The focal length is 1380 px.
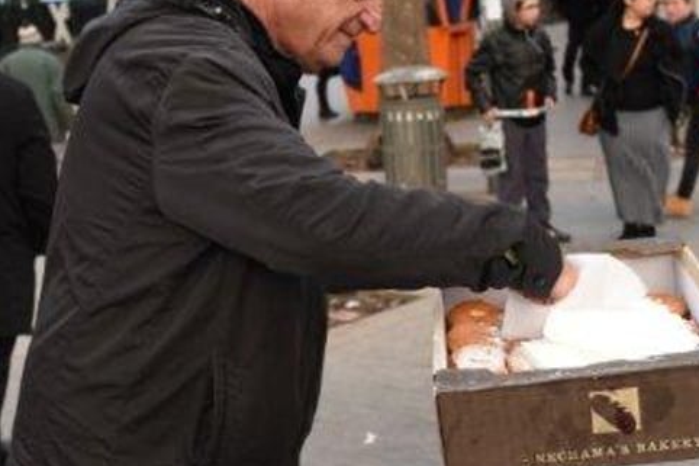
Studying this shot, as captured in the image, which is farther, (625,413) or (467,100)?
(467,100)

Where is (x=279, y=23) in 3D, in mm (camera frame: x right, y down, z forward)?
(-115, -342, 2248)

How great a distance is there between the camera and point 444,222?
1988 millimetres

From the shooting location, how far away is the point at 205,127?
1984 mm

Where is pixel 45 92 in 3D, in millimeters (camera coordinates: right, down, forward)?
(-3055, -1418, 13914)

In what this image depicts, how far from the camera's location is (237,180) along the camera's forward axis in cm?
196

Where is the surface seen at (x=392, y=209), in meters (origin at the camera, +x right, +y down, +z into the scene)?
(0.06, -0.03, 1.97)

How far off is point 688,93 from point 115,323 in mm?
8781

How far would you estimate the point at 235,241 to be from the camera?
1.98m

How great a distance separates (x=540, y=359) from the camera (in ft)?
6.92

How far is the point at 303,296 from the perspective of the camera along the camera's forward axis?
2.24m

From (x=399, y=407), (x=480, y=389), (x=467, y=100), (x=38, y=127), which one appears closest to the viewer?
(x=480, y=389)

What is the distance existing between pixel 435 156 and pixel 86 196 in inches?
311

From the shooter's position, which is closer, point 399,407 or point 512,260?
point 512,260

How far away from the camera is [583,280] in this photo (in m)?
2.31

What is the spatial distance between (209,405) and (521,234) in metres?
0.55

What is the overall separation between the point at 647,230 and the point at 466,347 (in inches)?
298

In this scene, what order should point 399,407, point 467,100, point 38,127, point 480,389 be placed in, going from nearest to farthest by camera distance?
1. point 480,389
2. point 38,127
3. point 399,407
4. point 467,100

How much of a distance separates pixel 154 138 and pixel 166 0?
0.87 ft

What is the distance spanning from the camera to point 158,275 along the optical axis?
2.09m

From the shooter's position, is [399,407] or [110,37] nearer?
[110,37]

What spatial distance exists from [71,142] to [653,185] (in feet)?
24.7

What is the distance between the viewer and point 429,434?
568 centimetres
